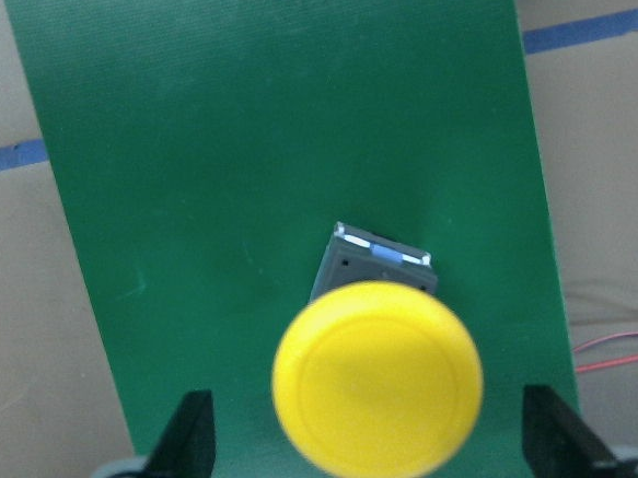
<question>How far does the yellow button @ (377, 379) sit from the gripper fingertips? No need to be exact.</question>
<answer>0.04 metres.</answer>
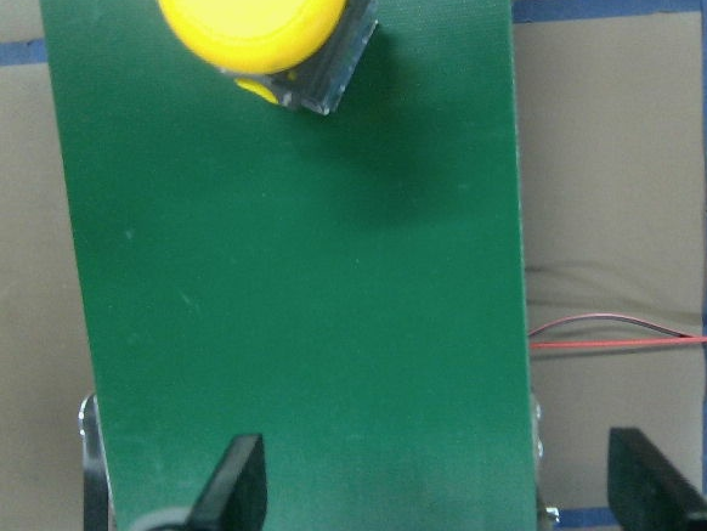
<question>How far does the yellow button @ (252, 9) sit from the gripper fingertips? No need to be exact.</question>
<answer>0.12 metres.</answer>
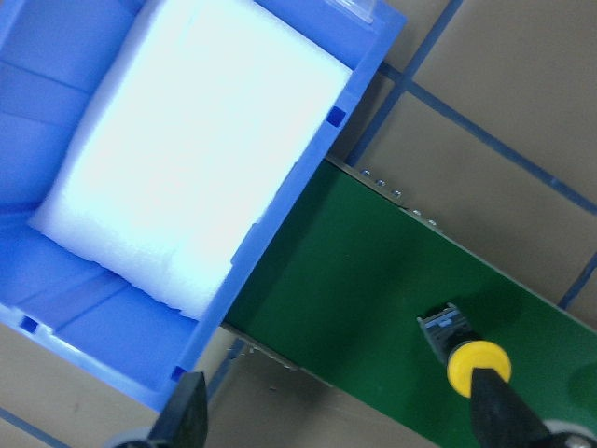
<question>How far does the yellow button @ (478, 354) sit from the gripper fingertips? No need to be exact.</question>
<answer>0.17 metres.</answer>
